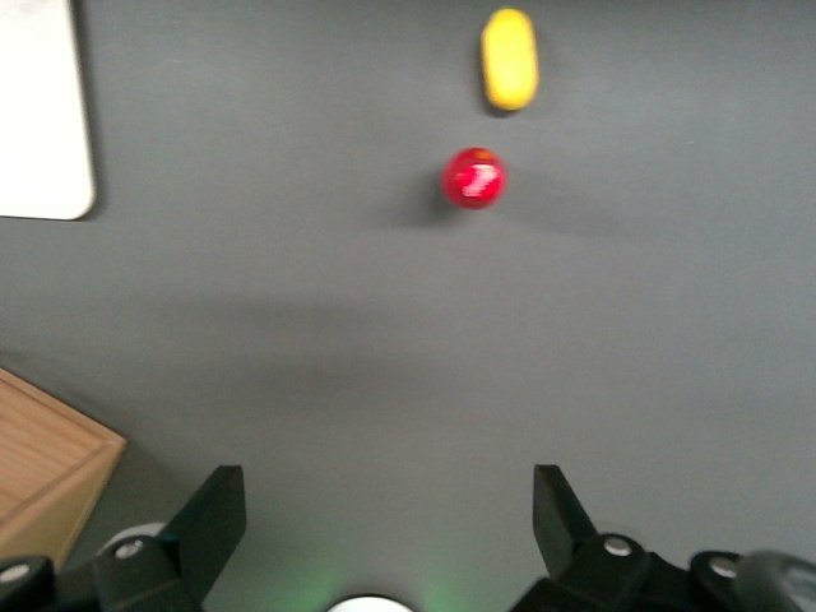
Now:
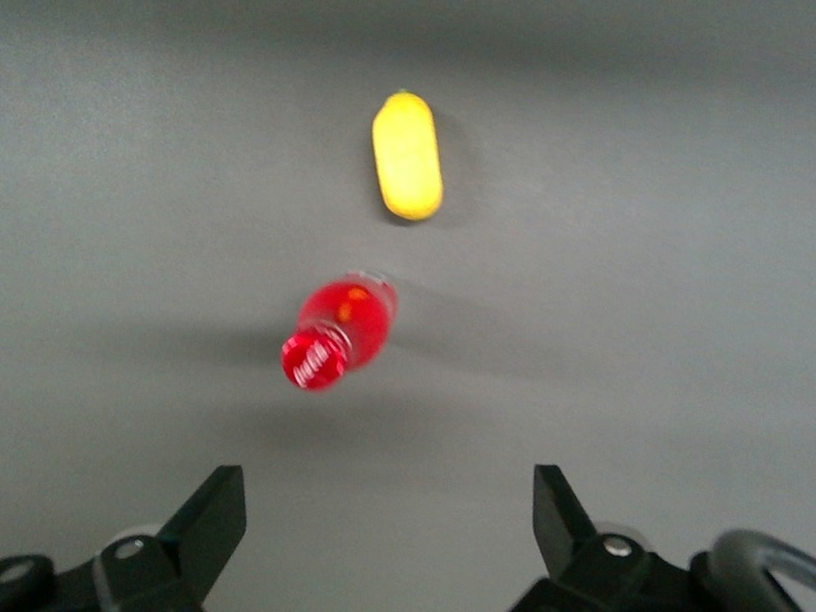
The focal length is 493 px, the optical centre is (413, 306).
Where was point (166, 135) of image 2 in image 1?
[318, 46]
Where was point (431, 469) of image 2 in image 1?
[513, 308]
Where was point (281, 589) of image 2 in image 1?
[397, 400]
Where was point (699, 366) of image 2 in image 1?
[723, 228]
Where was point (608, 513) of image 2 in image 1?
[646, 343]
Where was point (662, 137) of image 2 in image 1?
[706, 41]
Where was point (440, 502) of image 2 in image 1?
[518, 334]
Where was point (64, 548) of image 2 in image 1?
[239, 368]
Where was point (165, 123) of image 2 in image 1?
[317, 36]
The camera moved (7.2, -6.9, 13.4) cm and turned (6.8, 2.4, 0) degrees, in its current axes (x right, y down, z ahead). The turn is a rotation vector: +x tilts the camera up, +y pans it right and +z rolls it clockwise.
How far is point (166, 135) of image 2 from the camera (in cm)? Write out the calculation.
Match in image 1: (318, 46)
Lens distortion: small
Corrected for the turn = (318, 46) rotated by (-6.8, -2.4, 0) degrees = (302, 115)
Shift in x = 302 - 166 = 136 px
Pixels from centre = 302 - 413 = -111 px
Depth = (focal length * move right - pixels from centre * move ahead) / shift = (493 * 7.2 - (-111) * 13.4) / 136 = (3549.6 - (-1487.4)) / 136 = 5037 / 136 = 37.0 cm
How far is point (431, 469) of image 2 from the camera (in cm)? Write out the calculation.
Match in image 1: (513, 308)
Lens distortion: small
Corrected for the turn = (513, 308) rotated by (-6.8, -2.4, 0) degrees = (492, 367)
Shift in y = 367 - 469 = -102 px
Pixels from centre = 367 - 306 = 61 px
Depth = (focal length * move down - pixels from centre * move ahead) / shift = (493 * (-6.9) - 61 * 13.4) / (-102) = (-3401.7 - 817.4) / (-102) = -4219.1 / (-102) = 41.4 cm
